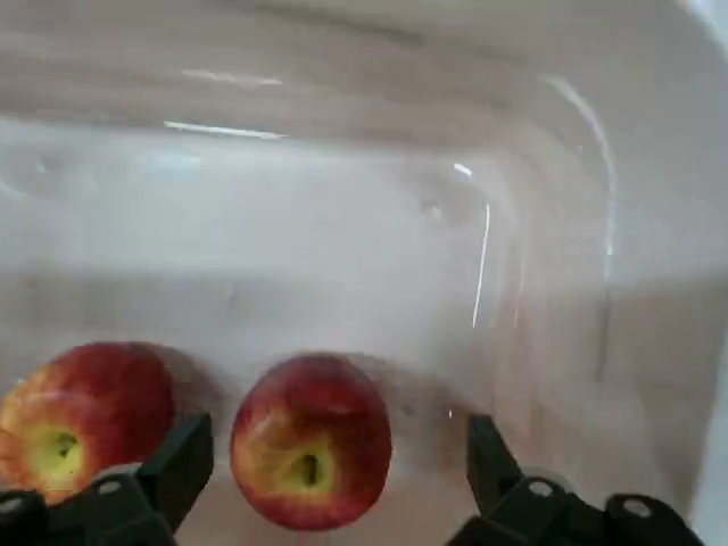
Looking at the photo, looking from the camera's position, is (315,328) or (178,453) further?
(315,328)

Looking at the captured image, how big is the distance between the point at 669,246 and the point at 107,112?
257mm

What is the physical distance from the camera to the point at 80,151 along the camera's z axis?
231mm

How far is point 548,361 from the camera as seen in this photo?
23.9cm

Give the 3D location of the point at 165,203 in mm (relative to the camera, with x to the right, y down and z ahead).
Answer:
(-107, -41, 234)

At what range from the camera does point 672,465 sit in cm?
13.5

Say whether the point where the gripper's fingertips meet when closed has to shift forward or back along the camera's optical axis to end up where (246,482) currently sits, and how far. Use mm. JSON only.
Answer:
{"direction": "forward", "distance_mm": 30}

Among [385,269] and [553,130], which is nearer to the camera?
[553,130]

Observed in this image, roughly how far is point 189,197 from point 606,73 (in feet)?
0.65

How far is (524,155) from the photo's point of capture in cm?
22.4

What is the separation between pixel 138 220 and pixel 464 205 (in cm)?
17.5

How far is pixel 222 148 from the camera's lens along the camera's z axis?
9.11 inches

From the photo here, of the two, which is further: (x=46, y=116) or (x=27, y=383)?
(x=46, y=116)

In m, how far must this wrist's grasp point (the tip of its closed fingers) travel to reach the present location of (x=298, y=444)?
0.04

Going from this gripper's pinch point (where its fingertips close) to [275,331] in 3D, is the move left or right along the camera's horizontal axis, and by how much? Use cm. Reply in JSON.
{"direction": "left", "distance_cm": 4.1}

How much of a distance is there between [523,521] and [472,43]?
0.16 meters

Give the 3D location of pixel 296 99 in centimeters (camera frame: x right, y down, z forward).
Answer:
(-3.6, -9.2, 22.6)

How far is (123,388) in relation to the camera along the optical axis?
19.8cm

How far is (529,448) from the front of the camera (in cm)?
24.9

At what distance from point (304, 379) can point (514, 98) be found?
158mm

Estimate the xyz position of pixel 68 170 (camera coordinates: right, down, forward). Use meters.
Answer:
(-0.158, -0.058, 0.232)

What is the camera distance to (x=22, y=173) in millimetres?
232

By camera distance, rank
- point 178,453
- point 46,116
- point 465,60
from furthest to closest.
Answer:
point 46,116 > point 465,60 > point 178,453

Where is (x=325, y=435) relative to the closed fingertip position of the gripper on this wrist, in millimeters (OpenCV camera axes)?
(-8, 14, 26)

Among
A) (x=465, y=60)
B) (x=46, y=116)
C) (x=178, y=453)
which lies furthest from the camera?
(x=46, y=116)

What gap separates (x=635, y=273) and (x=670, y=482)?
6.7 centimetres

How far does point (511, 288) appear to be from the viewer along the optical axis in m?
0.24
